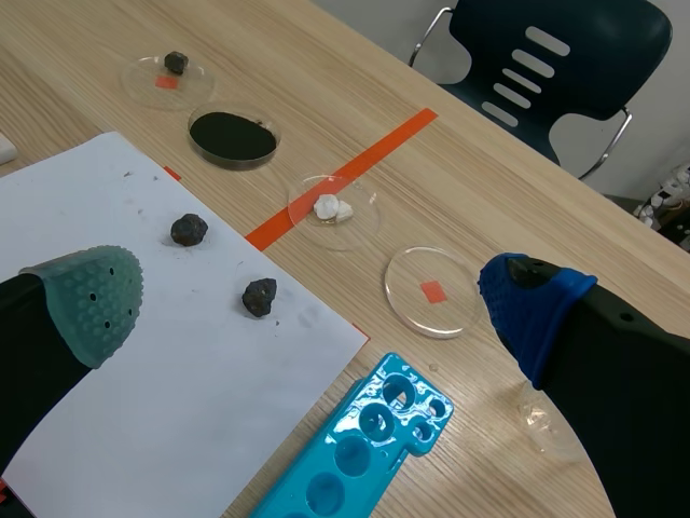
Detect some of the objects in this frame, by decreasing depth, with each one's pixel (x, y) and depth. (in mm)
- dark blue chair: [536, 63]; 1017 mm
- dark rock: [176, 63]; 442 mm
- orange tape strip: [162, 82]; 441 mm
- clear petri dish: [147, 81]; 435 mm
- petri dish with black powder: [233, 136]; 418 mm
- clear petri dish: [352, 234]; 394 mm
- white rock: [344, 212]; 392 mm
- white rock: [326, 207]; 387 mm
- orange tape strip: [433, 290]; 381 mm
- clear petri dish: [430, 289]; 381 mm
- orange tape strip: [261, 237]; 364 mm
- dark rock: [190, 230]; 330 mm
- clear petri dish: [543, 422]; 321 mm
- dark rock: [258, 298]; 312 mm
- white paper sheet: [225, 353]; 299 mm

